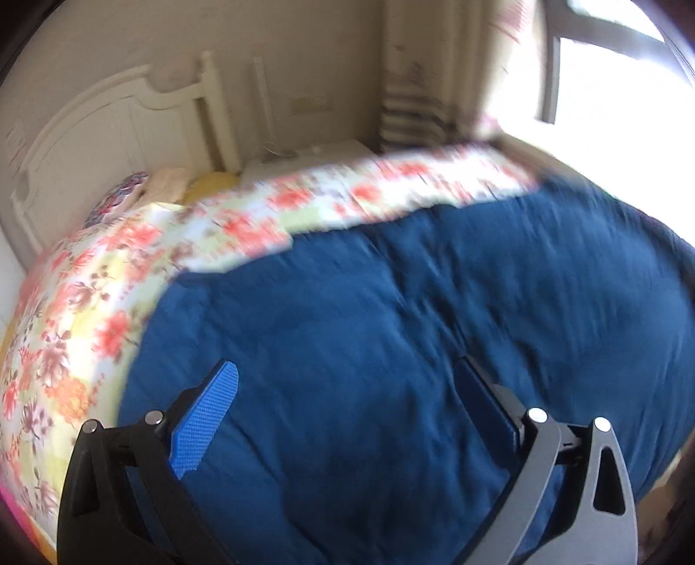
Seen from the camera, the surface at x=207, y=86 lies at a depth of 722 millimetres.
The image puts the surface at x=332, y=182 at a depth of 442 millimetres.
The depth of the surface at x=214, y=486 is 125 millimetres.
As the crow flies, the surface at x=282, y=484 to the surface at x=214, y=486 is 50 millimetres.
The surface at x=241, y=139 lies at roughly 962 millimetres from the camera.
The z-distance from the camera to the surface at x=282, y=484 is 131 millimetres.
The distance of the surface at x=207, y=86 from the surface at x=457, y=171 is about 977 millimetres.
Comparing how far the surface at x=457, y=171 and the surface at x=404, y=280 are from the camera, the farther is the surface at x=457, y=171.
